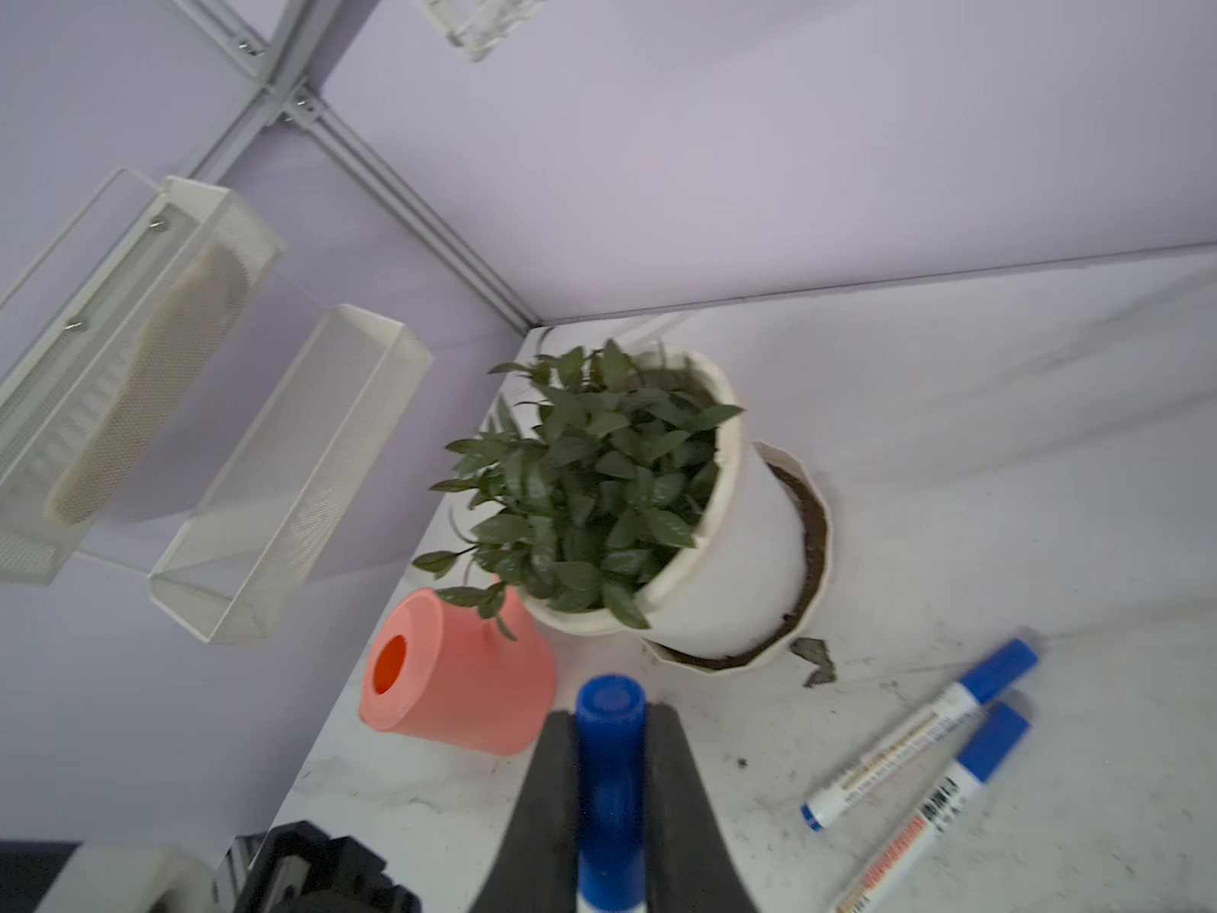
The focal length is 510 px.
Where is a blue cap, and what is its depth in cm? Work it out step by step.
Location: (988, 679)
Opposite edges: (971, 694), (1029, 647)
Size in the image = √((1029 - 971)² + (694 - 647)²) = 75 px
Real size ≈ 3.4 cm
Distance from the camera = focal length · real size / size in the image = 510 · 3.4 / 75 = 23.1 cm
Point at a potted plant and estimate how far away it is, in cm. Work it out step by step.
Location: (643, 530)
Opposite edges: (597, 634), (649, 352)
Size in the image = √((649 - 597)² + (634 - 352)²) = 287 px
Real size ≈ 14.6 cm
Distance from the camera = focal length · real size / size in the image = 510 · 14.6 / 287 = 25.9 cm
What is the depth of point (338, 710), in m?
0.612
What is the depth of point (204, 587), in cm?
53.7
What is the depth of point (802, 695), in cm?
30.7
